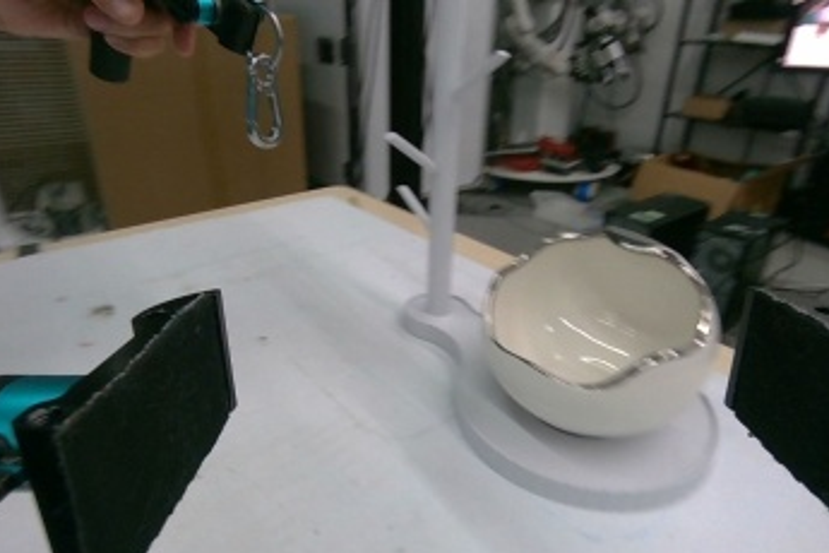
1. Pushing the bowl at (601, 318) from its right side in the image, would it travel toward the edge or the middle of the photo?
the middle
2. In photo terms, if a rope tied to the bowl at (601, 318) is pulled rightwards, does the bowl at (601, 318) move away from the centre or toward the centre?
away from the centre
